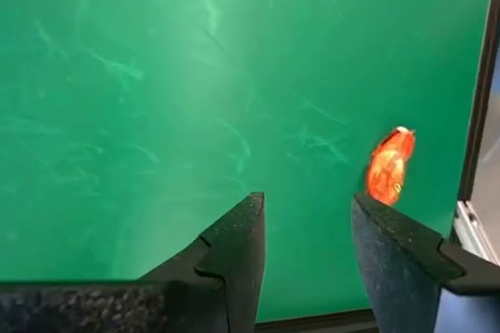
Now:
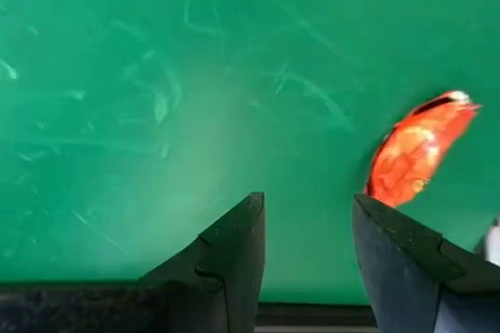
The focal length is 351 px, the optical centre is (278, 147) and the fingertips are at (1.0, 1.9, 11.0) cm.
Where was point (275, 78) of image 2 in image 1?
[300, 138]
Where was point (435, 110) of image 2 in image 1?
[393, 138]
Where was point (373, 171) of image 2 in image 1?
[368, 185]
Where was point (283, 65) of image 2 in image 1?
[303, 129]
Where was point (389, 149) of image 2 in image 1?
[373, 168]
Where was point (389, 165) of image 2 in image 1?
[377, 178]
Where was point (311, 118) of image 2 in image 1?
[323, 159]
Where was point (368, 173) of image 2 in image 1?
[366, 187]
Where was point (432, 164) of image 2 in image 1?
[401, 171]
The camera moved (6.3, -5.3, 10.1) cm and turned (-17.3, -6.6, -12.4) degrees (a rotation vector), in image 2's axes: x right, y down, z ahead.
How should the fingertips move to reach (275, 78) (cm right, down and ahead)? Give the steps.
Match in image 1: (300, 138)
Lens distortion: small
Without the rotation = (300, 138) rotated by (17.3, 6.6, 12.4) degrees = (357, 38)
Parallax in x = 357 - 275 = 82 px
Pixels from centre = 357 - 278 = 79 px
Depth = (focal length * move right - pixels from centre * move ahead) / parallax = (351 * 6.3 - 79 * 10.1) / 82 = (2211.3 - 797.9) / 82 = 1413.4 / 82 = 17.2 cm
Right of the camera = (x - centre x) * depth / focal length = (275 - 278) * 17.2 / 351 = -0.1 cm
Down from the camera = (y - centre y) * depth / focal length = (78 - 147) * 17.2 / 351 = -3.4 cm
Offset = (right, down, depth) - fingertips = (-0.1, -3.4, 17.2) - (1.0, 1.9, 11.0) = (-1.1, -5.3, 6.2) cm
If I closed now, would that point be between the fingertips? no
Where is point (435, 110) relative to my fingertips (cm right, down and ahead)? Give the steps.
Match in image 1: (393, 138)
Lens distortion: small
Without the rotation = (393, 138) rotated by (17.3, 6.6, 12.4) degrees = (457, 58)
Parallax in y = 58 - 110 = -52 px
Pixels from centre = 58 - 147 = -89 px
Depth = (focal length * move down - pixels from centre * move ahead) / parallax = (351 * (-5.3) - (-89) * 10.1) / (-52) = (-1860.3 - (-898.9)) / (-52) = -961.4 / (-52) = 18.5 cm
Right of the camera = (x - centre x) * depth / focal length = (435 - 278) * 18.5 / 351 = 8.3 cm
Down from the camera = (y - centre y) * depth / focal length = (110 - 147) * 18.5 / 351 = -2.0 cm
Offset = (right, down, depth) - fingertips = (8.3, -2.0, 18.5) - (1.0, 1.9, 11.0) = (7.3, -3.9, 7.5) cm
If I closed now, would that point be between the fingertips? no
